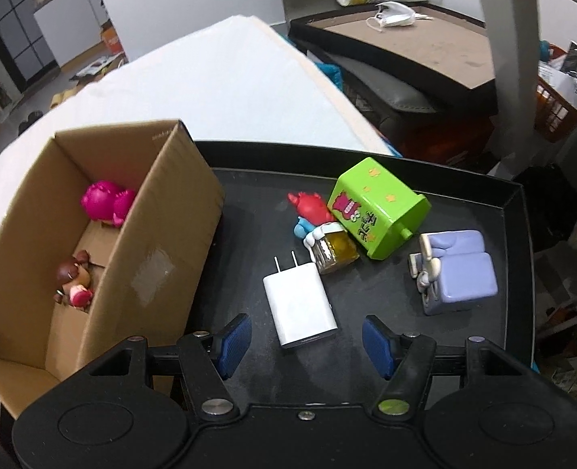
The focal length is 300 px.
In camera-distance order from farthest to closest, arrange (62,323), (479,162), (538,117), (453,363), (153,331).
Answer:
(479,162) > (538,117) > (62,323) > (153,331) > (453,363)

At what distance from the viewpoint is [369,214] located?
6.78 inches

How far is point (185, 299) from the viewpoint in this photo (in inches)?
6.91

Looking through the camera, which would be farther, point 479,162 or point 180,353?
point 479,162

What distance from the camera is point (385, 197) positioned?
0.171 metres

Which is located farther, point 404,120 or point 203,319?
point 404,120

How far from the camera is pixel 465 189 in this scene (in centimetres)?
20.3

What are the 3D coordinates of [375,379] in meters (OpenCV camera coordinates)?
(0.053, 0.090, 0.166)

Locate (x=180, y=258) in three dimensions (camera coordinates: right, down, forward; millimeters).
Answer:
(-64, 14, 170)

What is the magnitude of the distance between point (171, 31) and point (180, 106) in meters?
1.210

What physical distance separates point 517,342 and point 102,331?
0.785 ft

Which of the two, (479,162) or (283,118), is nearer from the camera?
(283,118)

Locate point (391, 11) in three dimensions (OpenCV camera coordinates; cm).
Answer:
(20.2, -46.3, 46.5)

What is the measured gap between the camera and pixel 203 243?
0.627ft

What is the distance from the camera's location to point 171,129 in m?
0.164

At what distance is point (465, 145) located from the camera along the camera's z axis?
48.4 centimetres

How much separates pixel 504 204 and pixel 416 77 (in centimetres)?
20.3

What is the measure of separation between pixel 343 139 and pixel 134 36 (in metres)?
1.403

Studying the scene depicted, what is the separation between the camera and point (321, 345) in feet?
0.593

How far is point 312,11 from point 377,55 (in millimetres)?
319

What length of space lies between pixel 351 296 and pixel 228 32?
494 millimetres

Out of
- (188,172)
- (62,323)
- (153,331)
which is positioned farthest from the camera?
(62,323)

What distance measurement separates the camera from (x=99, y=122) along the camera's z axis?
36.4cm
